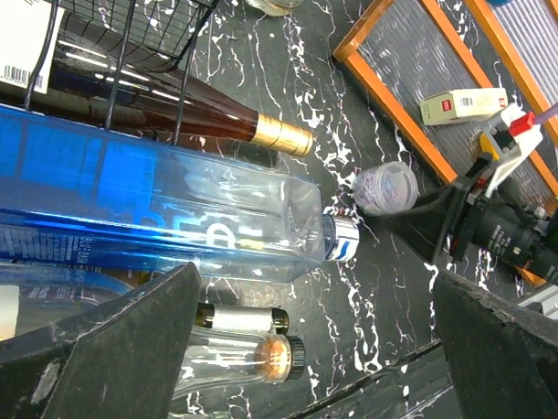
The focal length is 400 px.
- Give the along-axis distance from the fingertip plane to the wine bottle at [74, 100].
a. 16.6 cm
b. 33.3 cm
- a
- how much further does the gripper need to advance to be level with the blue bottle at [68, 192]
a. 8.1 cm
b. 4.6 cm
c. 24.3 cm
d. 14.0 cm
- b
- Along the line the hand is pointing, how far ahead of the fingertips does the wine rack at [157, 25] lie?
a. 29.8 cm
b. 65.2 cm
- a
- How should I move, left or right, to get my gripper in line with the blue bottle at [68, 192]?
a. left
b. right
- a
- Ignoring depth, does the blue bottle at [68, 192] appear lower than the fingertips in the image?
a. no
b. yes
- a
